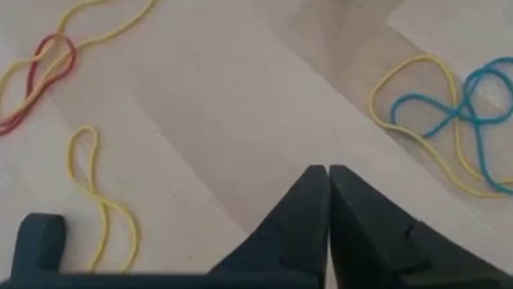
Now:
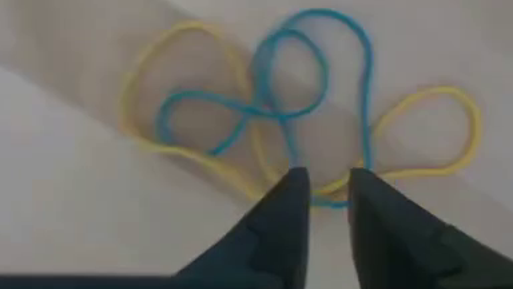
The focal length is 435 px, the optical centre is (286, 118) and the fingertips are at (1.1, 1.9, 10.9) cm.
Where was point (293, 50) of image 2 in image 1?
[492, 81]
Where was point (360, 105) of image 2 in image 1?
out of view
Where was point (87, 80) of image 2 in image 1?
[355, 82]
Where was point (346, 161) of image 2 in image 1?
out of view
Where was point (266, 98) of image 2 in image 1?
[467, 109]
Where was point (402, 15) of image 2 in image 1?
out of view
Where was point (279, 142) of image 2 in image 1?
[472, 139]
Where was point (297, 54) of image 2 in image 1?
[494, 84]
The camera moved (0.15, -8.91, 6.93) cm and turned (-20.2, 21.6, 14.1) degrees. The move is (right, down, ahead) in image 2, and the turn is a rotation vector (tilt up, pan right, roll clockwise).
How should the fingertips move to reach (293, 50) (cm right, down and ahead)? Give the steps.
In image 1: (492, 81)
Lens distortion: small
Corrected for the turn = (492, 81) rotated by (20.2, -21.6, -14.1) degrees = (292, -105)
Disparity in y = -105 - 50 = -155 px
Pixels from centre = -105 - 118 = -223 px
Depth = (focal length * move down - pixels from centre * move ahead) / disparity = (435 * (-8.91) - (-223) * 6.93) / (-155) = (-3875.85 - (-1545.39)) / (-155) = -2330.46 / (-155) = 15.0 cm
Right of the camera = (x - centre x) * depth / focal length = (293 - 286) * 15.0 / 435 = 0.2 cm
Down from the camera = (y - centre y) * depth / focal length = (50 - 118) * 15.0 / 435 = -2.3 cm
From the fingertips = (right, down, depth) - fingertips = (0.2, -2.3, 15.0) - (1.1, 1.9, 10.9) = (-0.9, -4.2, 4.1) cm
Between the fingers? no
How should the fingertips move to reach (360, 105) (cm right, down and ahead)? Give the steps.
In image 1: out of view, so can't triangulate
Depth by eye ~ 15.4 cm
Right of the camera = (x - centre x) * depth / focal length = (360 - 286) * 15.4 / 435 = 2.6 cm
Down from the camera = (y - centre y) * depth / focal length = (105 - 118) * 15.4 / 435 = -0.5 cm
From the fingertips = (right, down, depth) - fingertips = (2.6, -0.5, 15.4) - (1.1, 1.9, 10.9) = (1.5, -2.4, 4.5) cm
Between the fingers? no
